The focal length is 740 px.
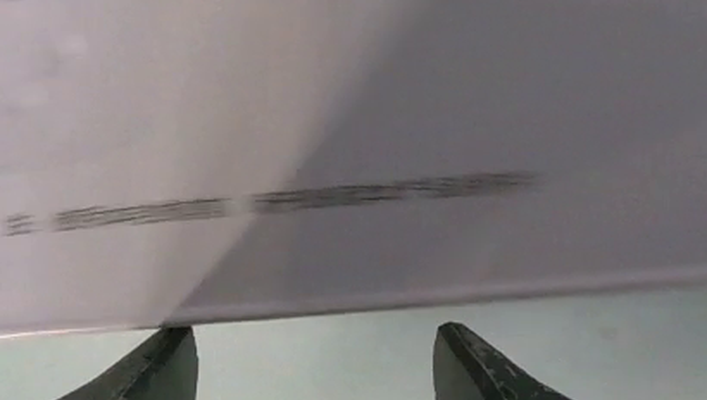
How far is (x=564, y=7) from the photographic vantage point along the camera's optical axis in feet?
0.396

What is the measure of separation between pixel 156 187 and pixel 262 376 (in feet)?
0.244

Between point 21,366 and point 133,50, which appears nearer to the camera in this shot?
point 133,50

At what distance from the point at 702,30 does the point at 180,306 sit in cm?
9.3

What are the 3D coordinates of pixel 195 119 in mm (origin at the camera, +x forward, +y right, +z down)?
(119, -25, -13)

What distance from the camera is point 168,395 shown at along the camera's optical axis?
115 mm

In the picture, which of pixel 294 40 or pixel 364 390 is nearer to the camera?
pixel 294 40

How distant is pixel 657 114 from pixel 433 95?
3.5 cm

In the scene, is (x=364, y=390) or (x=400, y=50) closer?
(x=400, y=50)

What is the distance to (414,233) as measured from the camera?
0.118 m

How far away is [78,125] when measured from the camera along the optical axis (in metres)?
0.119

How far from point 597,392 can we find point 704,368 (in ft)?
0.086

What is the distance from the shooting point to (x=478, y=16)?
12.1 cm

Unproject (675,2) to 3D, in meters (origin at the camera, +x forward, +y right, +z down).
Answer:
(0.121, 0.050, -0.031)

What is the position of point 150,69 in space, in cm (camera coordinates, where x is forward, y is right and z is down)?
(11.9, -3.3, -2.1)

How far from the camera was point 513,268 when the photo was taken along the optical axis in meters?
0.118

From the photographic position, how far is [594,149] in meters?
0.119

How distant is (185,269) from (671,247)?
7.7cm

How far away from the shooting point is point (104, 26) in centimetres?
12.0

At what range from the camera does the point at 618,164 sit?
4.69 inches

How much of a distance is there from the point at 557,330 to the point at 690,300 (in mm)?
32
